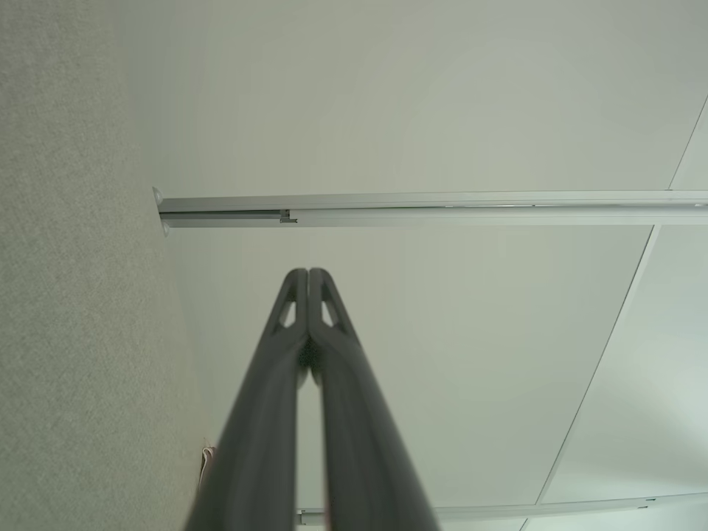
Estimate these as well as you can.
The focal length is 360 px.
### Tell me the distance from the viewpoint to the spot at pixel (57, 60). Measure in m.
0.200

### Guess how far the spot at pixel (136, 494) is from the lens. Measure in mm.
282

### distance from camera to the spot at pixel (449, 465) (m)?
1.070

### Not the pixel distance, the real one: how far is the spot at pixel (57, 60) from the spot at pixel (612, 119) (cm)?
82.1

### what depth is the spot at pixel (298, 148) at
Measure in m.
0.659

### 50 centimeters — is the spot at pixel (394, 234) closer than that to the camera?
no

